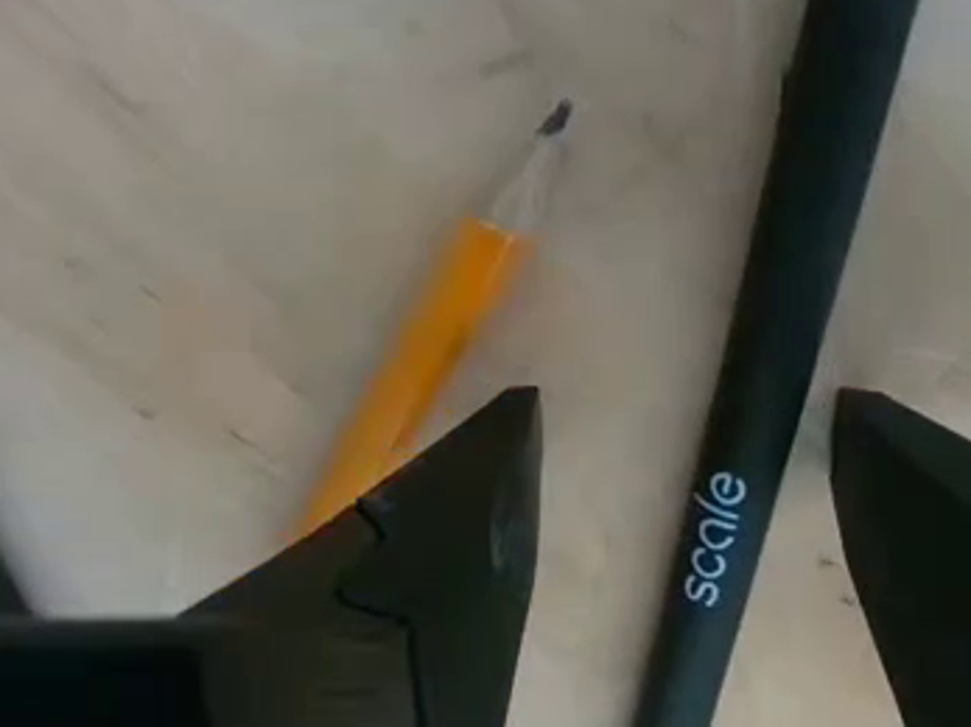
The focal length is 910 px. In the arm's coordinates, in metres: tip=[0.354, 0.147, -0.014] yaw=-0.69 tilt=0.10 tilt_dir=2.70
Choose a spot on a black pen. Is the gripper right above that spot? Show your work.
Black pen: pixel (770, 314)
Where the gripper would land: (707, 432)
Offset right in the picture ≈ 0.006 m
Offset up in the picture ≈ 0.018 m
Picture right, in the arm's axes = (cos(yaw), sin(yaw)) = (cos(-0.69), sin(-0.69)) = (0.771, -0.637)
Picture up, in the arm's axes = (-sin(yaw), cos(yaw)) = (0.637, 0.771)
Move = offset right × picture right + offset up × picture up = 0.006 × (0.771, -0.637) + 0.018 × (0.637, 0.771) = (0.016, 0.010) m
Goal = tip + move = (0.354, 0.147) + (0.016, 0.010) = (0.370, 0.157) m
Distance to move = √(0.016² + 0.010²) = 0.019 m
Lined up (within 0.02 m)? 0.019 < 0.02, so yes
